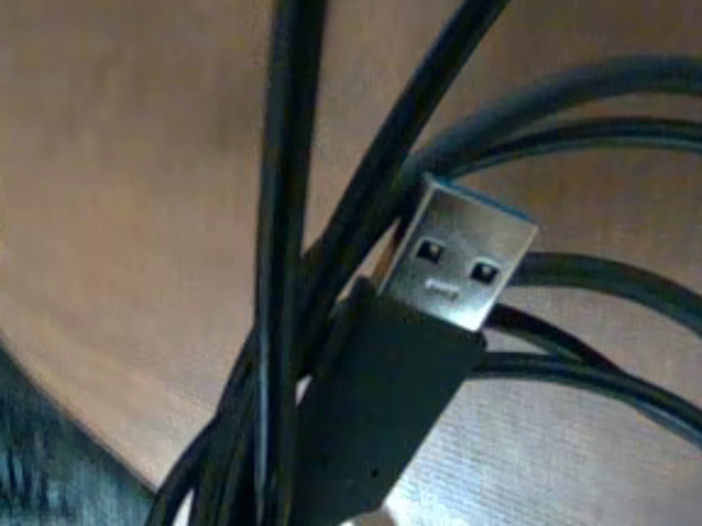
1. Width across the USB plug at [465, 245], please. In inches, please. Leave out the unit.
0.5
2. What's the range from the camera to the USB plug at [465, 245]? In inches, please. Leave out the unit.
3.5
